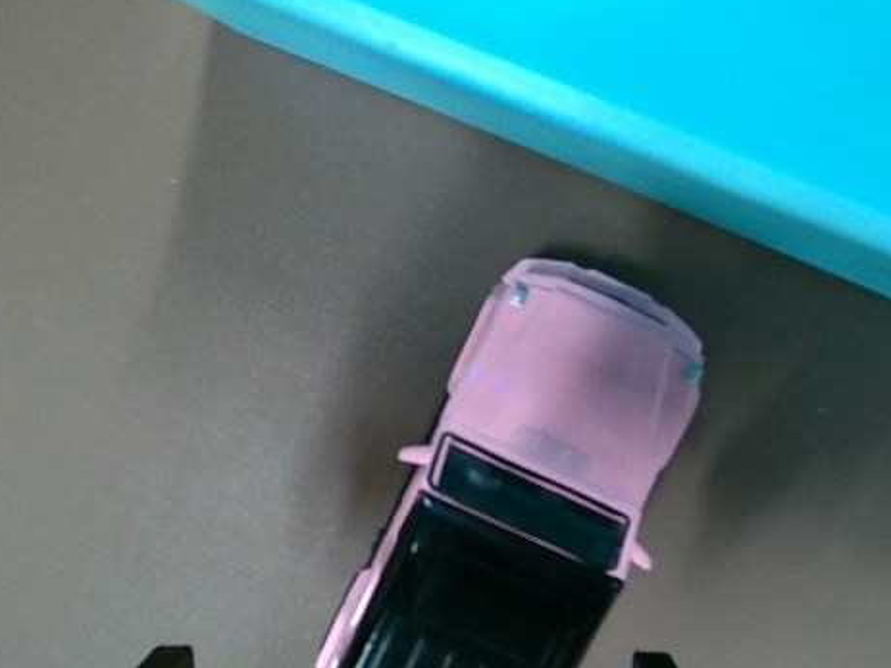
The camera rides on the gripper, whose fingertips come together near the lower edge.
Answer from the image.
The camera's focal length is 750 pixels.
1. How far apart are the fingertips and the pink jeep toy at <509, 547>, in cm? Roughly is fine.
Approximately 4 cm.
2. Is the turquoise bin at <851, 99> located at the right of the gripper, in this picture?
Yep
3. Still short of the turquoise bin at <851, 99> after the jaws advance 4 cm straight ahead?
Nope
